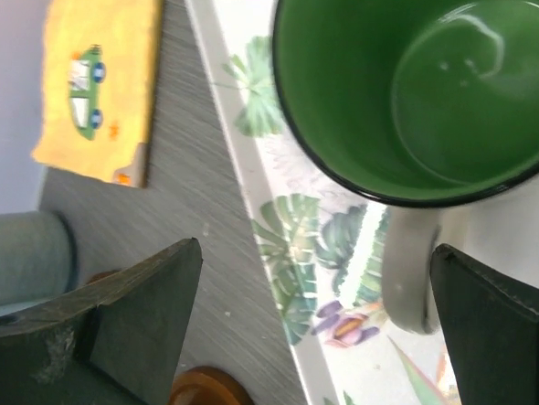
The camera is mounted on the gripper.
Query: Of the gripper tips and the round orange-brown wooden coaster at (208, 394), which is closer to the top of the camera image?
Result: The gripper tips.
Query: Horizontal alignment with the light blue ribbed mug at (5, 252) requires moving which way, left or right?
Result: Left.
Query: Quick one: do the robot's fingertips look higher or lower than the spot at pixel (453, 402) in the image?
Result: Higher.
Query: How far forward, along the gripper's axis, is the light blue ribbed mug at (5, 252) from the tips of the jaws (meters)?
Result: ~0.12 m.
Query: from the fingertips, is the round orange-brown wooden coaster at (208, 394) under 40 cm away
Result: Yes.
